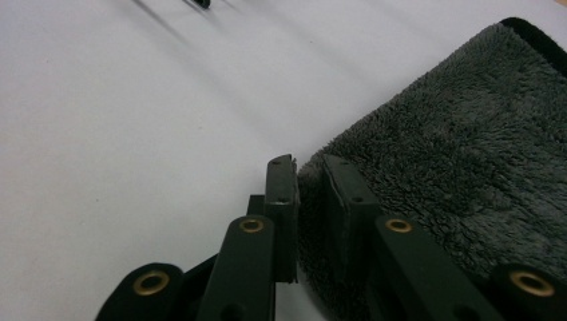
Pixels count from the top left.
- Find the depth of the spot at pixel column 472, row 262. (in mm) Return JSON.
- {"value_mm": 84}
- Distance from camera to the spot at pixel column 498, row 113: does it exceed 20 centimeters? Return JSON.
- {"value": false}
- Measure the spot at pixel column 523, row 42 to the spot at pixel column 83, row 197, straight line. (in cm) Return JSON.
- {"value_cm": 20.1}
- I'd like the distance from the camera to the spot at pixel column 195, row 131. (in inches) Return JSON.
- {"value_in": 5.3}
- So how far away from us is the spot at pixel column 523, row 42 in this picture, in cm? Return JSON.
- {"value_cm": 13.0}
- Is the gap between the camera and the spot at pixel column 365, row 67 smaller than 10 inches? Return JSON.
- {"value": true}
